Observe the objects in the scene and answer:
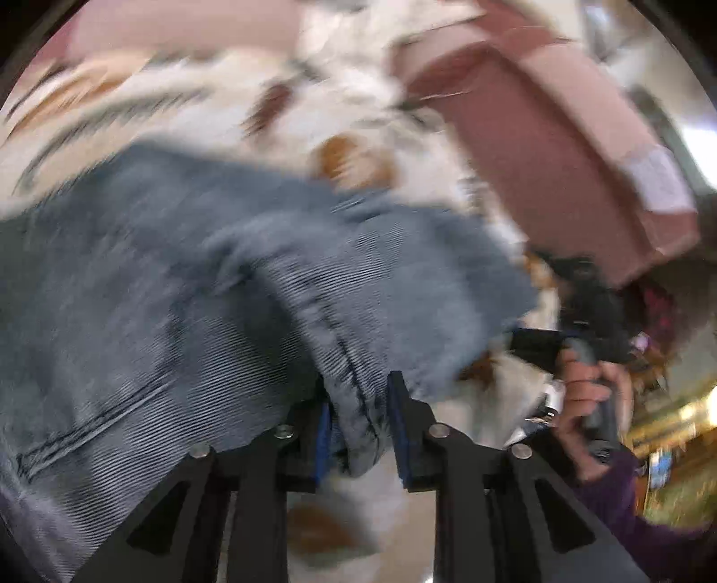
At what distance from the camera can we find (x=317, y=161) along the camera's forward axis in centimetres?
25.3

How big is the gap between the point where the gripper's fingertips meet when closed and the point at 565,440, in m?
0.203

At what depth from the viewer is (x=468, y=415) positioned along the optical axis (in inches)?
8.65

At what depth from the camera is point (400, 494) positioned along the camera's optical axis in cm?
15.0

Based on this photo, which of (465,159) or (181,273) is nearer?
(181,273)

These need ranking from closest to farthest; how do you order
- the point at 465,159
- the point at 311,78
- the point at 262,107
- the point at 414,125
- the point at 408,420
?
1. the point at 408,420
2. the point at 262,107
3. the point at 311,78
4. the point at 414,125
5. the point at 465,159

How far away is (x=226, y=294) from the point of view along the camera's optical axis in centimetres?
11.3

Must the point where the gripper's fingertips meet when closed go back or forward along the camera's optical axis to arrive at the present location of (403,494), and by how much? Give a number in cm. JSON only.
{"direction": "forward", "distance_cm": 2.1}

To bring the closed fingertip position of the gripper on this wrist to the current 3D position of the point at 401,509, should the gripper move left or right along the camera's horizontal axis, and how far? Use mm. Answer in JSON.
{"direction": "right", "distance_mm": 29}

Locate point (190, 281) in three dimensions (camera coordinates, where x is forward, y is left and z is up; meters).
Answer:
(0.111, 0.078, 0.013)

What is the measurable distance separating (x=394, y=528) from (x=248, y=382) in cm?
13.7

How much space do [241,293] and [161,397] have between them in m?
0.057

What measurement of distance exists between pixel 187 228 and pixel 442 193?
37.4 cm

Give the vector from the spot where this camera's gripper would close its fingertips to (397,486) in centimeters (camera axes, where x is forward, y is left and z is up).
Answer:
(2.2, -2.7, -8.1)

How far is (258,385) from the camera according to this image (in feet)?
0.338

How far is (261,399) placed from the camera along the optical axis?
0.102 meters

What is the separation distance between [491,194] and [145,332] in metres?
0.623

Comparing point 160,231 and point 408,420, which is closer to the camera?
point 408,420

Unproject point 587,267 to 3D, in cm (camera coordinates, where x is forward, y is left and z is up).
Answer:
(18.4, -21.0, 3.8)

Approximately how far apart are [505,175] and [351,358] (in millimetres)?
669

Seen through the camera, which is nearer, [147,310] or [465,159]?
[147,310]

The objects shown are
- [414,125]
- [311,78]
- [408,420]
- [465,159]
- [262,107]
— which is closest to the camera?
[408,420]

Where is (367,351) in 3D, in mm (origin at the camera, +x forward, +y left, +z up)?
(111, -4, -17)

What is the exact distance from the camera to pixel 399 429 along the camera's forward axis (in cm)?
8.1

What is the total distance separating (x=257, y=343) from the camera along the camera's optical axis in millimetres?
108

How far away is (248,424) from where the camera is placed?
9.7 cm

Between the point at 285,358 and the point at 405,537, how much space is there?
0.150m
